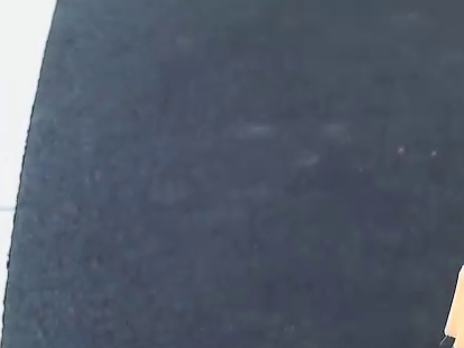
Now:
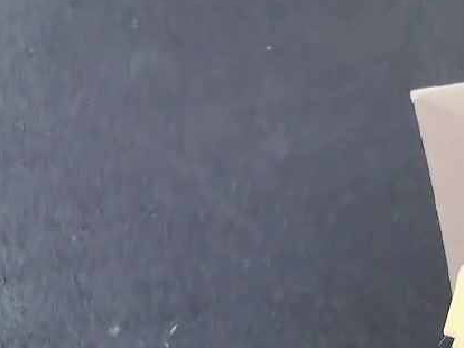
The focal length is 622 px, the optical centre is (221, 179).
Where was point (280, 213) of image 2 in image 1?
out of view
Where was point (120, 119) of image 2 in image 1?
[401, 45]
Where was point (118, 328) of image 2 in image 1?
[402, 150]
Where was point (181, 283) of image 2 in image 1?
[438, 131]
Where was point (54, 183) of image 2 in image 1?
[363, 71]
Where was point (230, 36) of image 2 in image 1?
[459, 15]
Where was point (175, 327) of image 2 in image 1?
[434, 153]
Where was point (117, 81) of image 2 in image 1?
[397, 26]
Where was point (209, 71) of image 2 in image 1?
[448, 30]
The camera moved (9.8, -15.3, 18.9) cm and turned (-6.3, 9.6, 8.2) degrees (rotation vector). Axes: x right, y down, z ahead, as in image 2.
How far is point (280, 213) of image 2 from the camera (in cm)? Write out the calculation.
Match in image 1: out of view, so can't triangulate
Estimated depth ≈ 29.0 cm
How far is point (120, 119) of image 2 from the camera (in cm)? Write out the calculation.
Match in image 1: (401, 45)
Lens distortion: too large to triangulate
Estimated depth ≈ 30.7 cm
